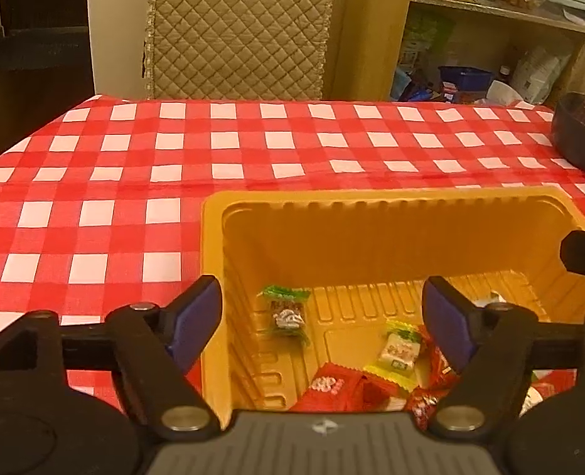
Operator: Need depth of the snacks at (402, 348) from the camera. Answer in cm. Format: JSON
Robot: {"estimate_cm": 27.4}
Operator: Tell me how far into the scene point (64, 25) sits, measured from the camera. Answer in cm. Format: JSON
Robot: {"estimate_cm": 247.7}
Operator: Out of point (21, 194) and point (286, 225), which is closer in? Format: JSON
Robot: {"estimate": "point (286, 225)"}
